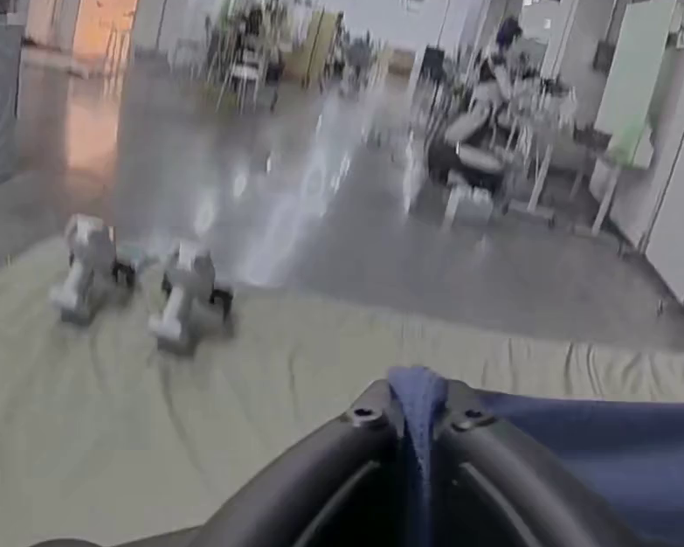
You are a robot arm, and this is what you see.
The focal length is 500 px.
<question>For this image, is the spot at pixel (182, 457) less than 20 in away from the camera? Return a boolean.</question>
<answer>false</answer>
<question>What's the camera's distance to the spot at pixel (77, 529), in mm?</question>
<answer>546 mm</answer>
